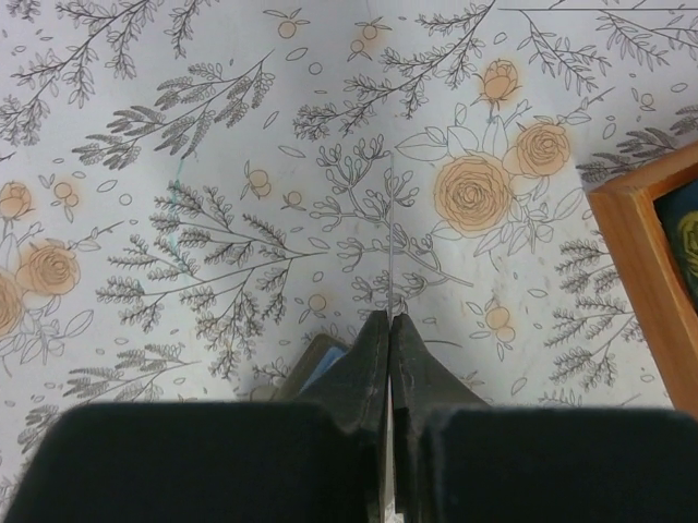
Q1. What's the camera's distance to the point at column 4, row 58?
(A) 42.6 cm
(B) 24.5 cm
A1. (B)

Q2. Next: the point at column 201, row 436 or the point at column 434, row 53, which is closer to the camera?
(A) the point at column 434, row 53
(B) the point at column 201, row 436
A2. (B)

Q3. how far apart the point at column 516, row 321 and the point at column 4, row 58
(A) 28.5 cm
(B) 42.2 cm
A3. (A)

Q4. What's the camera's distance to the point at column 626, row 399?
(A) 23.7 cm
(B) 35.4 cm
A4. (A)

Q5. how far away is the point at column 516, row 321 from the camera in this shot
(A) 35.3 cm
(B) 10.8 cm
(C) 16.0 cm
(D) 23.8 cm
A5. (D)

